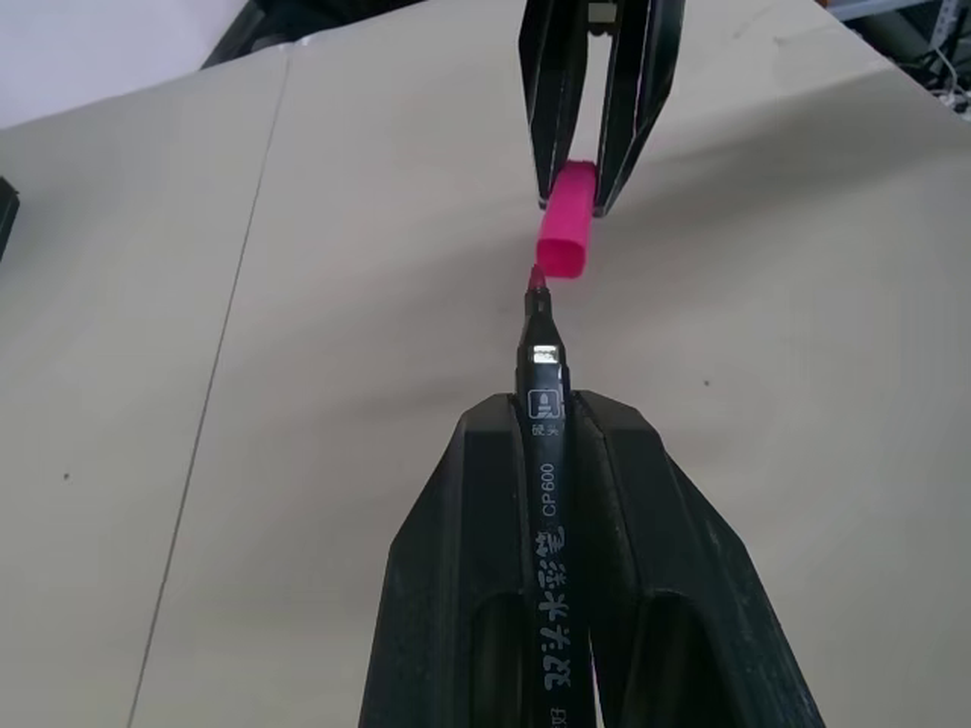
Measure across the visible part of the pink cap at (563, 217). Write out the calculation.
Actual size ≈ 1.0 cm
Edges: (544, 215), (591, 222)
Size in pixels = √((591 − 544)² + (222 − 215)²) = 48 px
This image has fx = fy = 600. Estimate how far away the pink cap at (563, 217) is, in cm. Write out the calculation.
Depth = focal length × actual size / size in pixels = 600 × 1.0 / 48 = 12.5 cm
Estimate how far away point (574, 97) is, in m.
0.149
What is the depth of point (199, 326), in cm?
34.0
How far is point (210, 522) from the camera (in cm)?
25.9
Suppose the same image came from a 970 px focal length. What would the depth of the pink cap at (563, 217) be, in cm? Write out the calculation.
Depth = focal length × actual size / size in pixels = 970 × 1.0 / 48 = 20.2 cm
